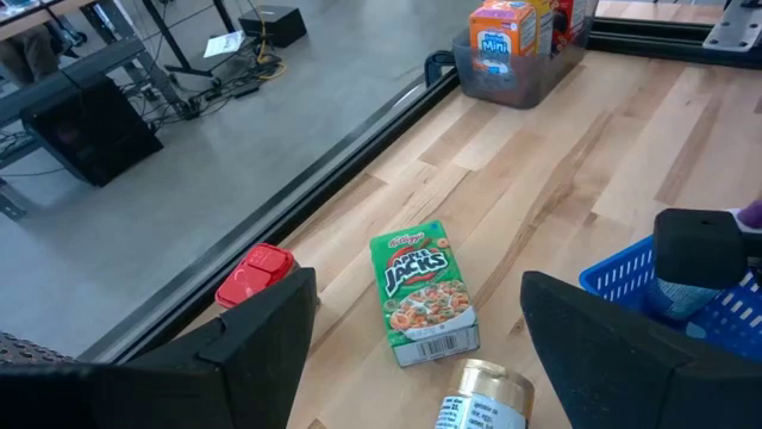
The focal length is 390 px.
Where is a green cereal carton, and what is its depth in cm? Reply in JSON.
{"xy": [430, 315], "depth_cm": 32.1}
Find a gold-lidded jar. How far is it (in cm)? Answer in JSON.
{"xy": [491, 392], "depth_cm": 25.6}
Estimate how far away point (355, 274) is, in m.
0.420
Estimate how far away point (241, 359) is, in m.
0.064
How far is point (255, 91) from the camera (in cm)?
305.3
